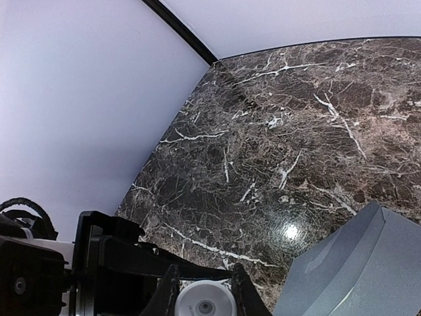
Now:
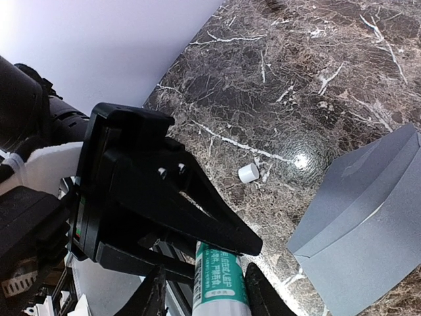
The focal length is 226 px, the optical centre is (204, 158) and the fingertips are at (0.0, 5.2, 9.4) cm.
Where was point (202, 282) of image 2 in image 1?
out of view
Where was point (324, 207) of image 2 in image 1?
[292, 302]
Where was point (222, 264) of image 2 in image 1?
out of view
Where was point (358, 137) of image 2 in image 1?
[322, 227]
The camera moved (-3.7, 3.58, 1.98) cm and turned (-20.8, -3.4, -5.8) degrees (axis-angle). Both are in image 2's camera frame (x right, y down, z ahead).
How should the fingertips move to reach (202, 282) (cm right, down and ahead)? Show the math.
Same point in image 1: out of view, so can't triangulate
Depth by eye ≈ 8.4 cm
Right of the camera ≈ -0.1 cm
Down from the camera ≈ 5.1 cm
Offset = (right, down, depth) − fingertips = (-0.1, 5.1, 8.4) − (0.0, 5.2, 9.4) = (-0.1, -0.1, -1.0) cm
Between the fingers? yes
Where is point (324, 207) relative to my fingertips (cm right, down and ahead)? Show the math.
Same point in image 1: (292, 302)
Lens distortion: too large to triangulate
Depth by eye ≈ 23.0 cm
Right of the camera ≈ 13.8 cm
Down from the camera ≈ 5.6 cm
Offset = (right, down, depth) − fingertips = (13.8, 5.6, 23.0) − (0.0, 5.2, 9.4) = (13.8, 0.4, 13.6) cm
Between the fingers? no
